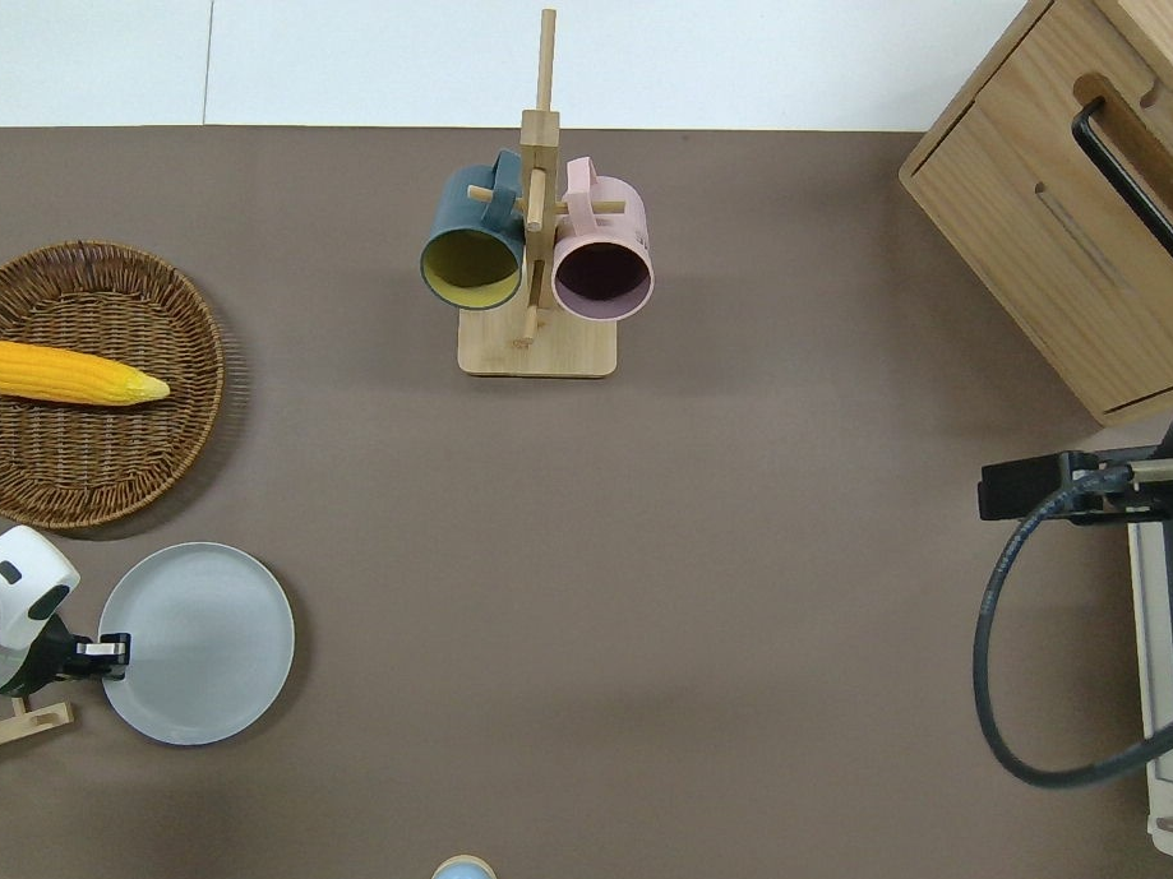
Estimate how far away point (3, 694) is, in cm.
67.6
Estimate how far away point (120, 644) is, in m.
0.745
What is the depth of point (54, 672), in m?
0.699
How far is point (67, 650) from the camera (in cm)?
70.9
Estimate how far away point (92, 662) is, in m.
0.770
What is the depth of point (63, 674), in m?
0.729
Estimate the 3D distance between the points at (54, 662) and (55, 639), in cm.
1.8
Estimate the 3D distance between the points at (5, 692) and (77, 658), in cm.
5.6
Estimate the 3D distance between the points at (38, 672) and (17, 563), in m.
0.095
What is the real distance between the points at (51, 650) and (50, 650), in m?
0.002
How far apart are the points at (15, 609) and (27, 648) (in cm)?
5.1
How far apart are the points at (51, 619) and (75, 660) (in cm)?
4.1
